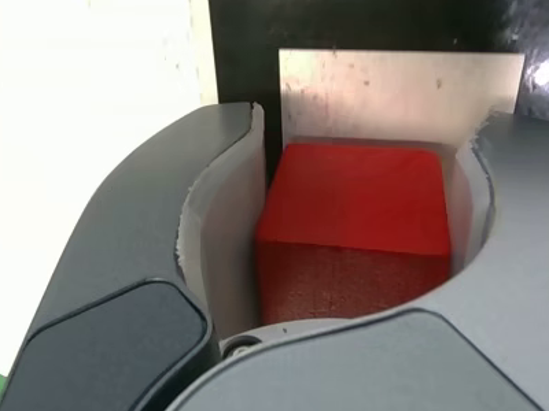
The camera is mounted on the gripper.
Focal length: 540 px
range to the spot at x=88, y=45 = 148 millimeters
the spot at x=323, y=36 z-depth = 135 millimeters
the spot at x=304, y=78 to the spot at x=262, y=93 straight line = 13 millimeters
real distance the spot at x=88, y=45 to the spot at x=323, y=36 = 67 millimeters
